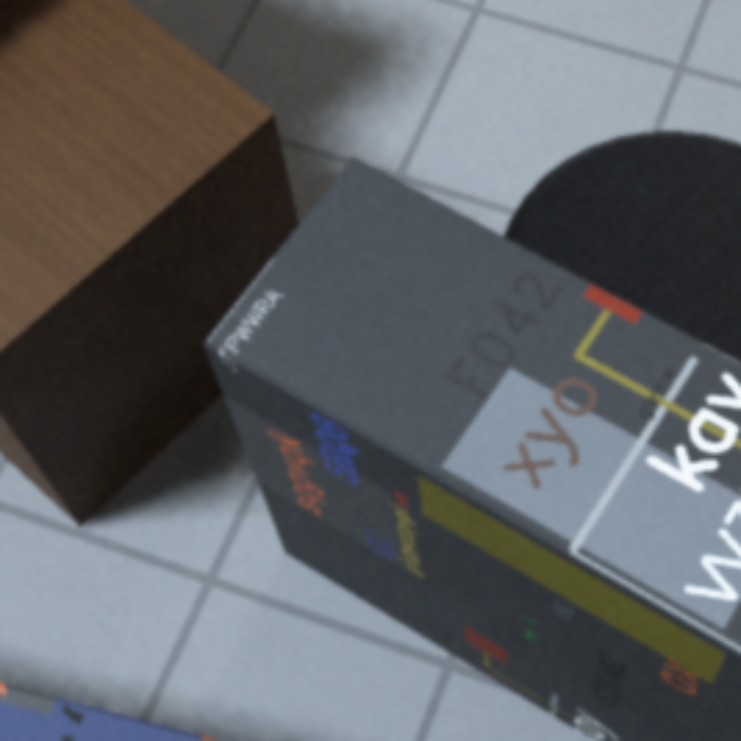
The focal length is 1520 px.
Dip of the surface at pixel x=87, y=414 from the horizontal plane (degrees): 90
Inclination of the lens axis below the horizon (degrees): 63
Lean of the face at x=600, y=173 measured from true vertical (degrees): 90
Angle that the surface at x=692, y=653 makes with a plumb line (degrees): 0
